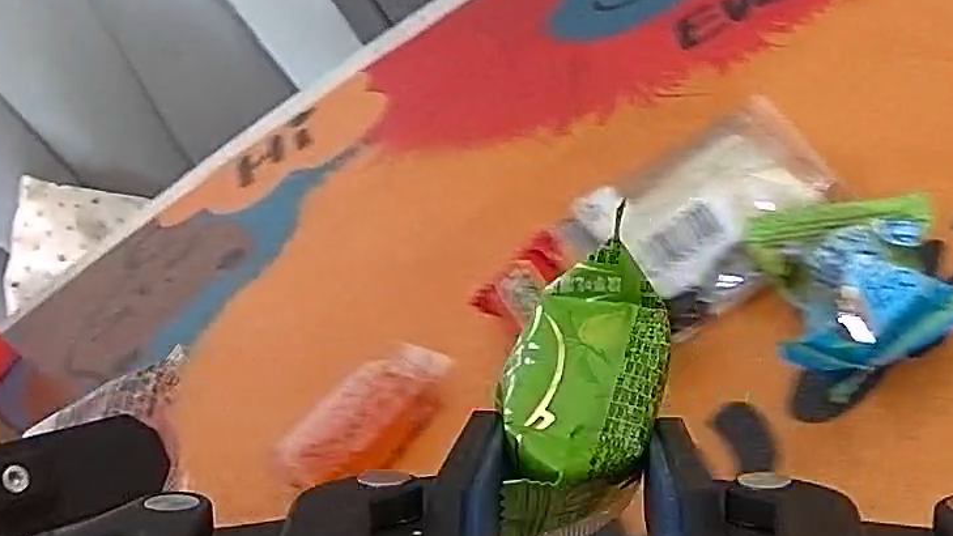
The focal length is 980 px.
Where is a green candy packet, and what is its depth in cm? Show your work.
Location: (585, 375)
Edge pixels: (498, 391), (650, 433)
Size in the image = sqrt((650 - 498)^2 + (433 - 391)^2) = 158 px
True size ≈ 2.2 cm
Distance = focal length * true size / size in the image = 980 * 2.2 / 158 = 13.6 cm
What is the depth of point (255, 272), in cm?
43.0
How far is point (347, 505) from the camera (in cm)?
9.2
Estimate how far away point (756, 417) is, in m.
0.24
